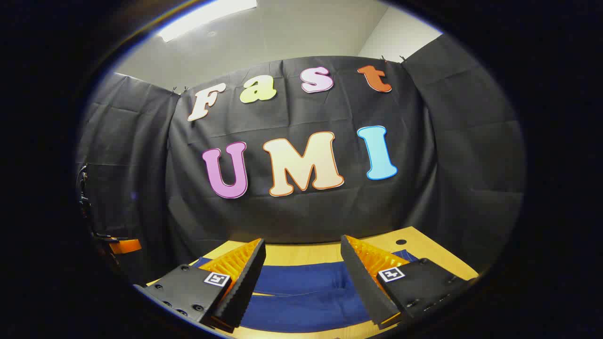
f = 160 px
**Question:** How much distance separates the camera from point (x=205, y=85) (millimeters)?
**Answer:** It's roughly 744 millimetres from the lens.

**Question:** i need the depth for point (x=193, y=143)
In millimeters, please.
**Answer:** That's 688 millimetres.

**Question:** what is distance of point (x=214, y=234) to the camera
In millimeters, please.
**Answer:** Estimated at 694 millimetres.

**Question:** Does point (x=180, y=224) appear closer to the camera than point (x=343, y=275) in this picture? True or false?
**Answer:** false

**Question:** If you measured straight from point (x=291, y=96) to point (x=180, y=224) with a ruler, what would you get (millimeters)?
**Answer:** Just about 1105 millimetres.

**Question:** Work out how far point (x=214, y=234) is from point (x=193, y=143). In millimeters, please.
**Answer:** About 601 millimetres.

